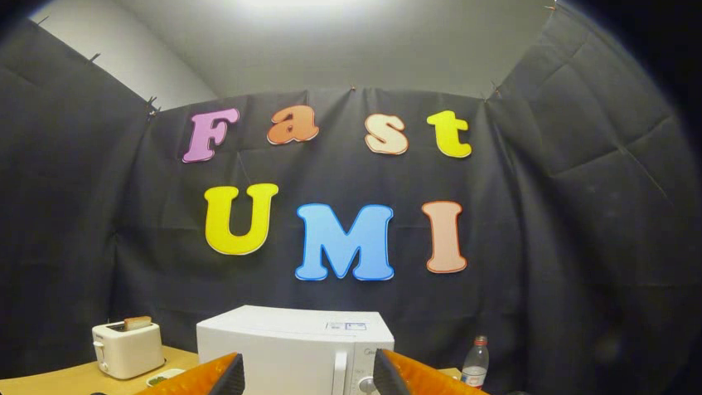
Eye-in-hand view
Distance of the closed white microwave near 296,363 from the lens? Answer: 40.0cm
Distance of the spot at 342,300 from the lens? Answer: 85.3cm
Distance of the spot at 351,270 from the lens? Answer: 89.8cm
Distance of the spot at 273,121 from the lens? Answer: 116.8cm
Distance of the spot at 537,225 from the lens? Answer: 87.9cm
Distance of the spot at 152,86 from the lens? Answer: 152.4cm
